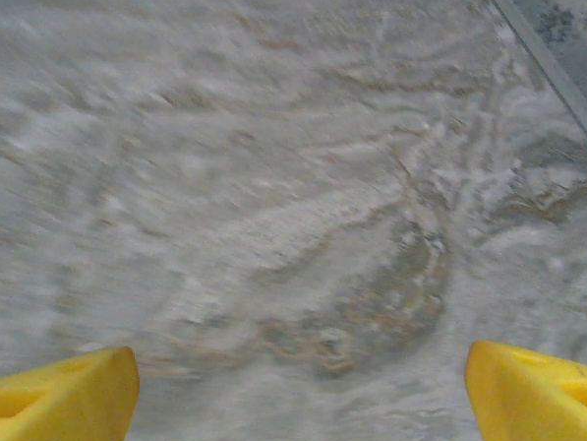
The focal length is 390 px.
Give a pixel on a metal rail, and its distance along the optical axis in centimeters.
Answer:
(548, 54), 33.6 centimeters

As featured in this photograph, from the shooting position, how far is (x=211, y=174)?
0.24 metres

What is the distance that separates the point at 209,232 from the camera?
22.0 centimetres

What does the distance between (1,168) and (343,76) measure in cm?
23.0

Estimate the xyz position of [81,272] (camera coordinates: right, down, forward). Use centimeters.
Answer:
(-11.4, 2.8, 20.6)

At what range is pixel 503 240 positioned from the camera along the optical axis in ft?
0.74

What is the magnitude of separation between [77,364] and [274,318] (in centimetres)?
12.6

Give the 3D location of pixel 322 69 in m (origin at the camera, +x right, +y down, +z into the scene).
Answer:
(0.022, -0.110, 0.279)

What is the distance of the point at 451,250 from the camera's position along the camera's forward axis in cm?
22.2

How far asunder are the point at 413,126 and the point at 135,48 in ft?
0.68

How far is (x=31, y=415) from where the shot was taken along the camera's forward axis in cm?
6.3

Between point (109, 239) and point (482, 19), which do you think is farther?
point (482, 19)

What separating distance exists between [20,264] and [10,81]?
13.8 centimetres

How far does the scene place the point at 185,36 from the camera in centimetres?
28.7

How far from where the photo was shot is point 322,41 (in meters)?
0.29

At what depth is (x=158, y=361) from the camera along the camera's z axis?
0.619 feet

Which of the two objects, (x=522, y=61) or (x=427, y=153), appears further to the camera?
(x=522, y=61)

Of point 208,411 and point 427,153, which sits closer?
point 208,411
